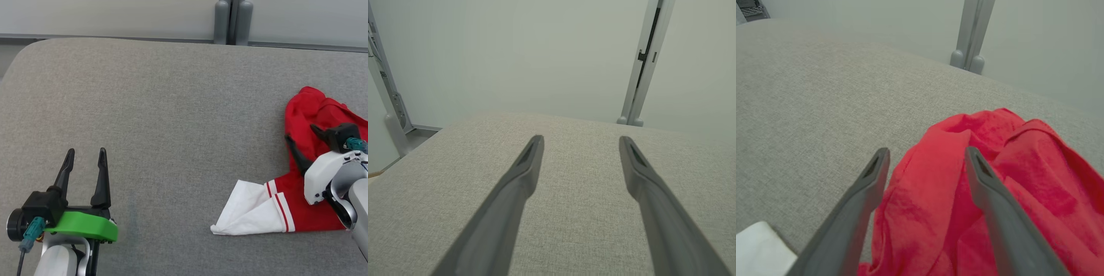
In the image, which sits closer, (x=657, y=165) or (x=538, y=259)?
(x=538, y=259)

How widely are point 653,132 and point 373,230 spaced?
466 millimetres

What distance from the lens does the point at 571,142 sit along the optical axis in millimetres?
339

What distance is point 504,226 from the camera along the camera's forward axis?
66mm

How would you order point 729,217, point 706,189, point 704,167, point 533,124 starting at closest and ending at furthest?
point 729,217, point 706,189, point 704,167, point 533,124

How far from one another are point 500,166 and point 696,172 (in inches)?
12.10

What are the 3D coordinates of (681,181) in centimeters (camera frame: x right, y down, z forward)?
(19.2, 6.6, 25.6)

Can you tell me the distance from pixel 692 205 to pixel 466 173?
30.7 cm

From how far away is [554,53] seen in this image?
0.657 meters

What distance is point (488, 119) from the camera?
423mm

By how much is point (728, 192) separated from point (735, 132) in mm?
682

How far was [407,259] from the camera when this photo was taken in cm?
18.7

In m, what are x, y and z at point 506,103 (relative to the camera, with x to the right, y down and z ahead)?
(-0.185, -0.142, 0.794)

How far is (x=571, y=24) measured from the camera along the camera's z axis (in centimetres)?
59.9

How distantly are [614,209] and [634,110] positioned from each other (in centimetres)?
59.5

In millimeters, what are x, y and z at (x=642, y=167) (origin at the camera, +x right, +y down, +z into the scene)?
(39, 13, 77)

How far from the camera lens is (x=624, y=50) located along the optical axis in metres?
0.610

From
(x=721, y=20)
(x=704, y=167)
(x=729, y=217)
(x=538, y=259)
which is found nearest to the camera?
(x=538, y=259)

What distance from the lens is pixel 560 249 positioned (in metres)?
0.188

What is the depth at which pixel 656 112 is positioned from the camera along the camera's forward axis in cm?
70.5

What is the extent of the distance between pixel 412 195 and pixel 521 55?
571mm

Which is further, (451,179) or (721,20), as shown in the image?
(721,20)

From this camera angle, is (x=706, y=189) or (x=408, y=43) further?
(x=408, y=43)
